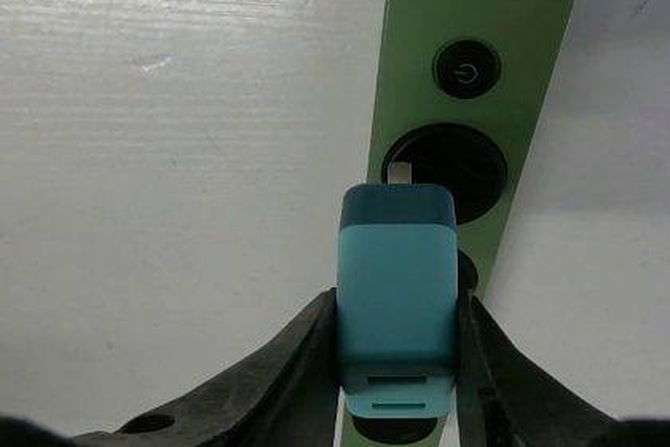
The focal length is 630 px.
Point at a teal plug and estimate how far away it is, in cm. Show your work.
Location: (398, 296)
Edges: (397, 184), (397, 419)
Size in the image = 419 - 184 = 235 px
True size ~ 5.4 cm
Distance from the camera = focal length * true size / size in the image = 630 * 5.4 / 235 = 14.5 cm
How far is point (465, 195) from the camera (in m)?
0.187
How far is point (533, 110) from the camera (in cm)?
17.1
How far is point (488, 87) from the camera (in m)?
0.166
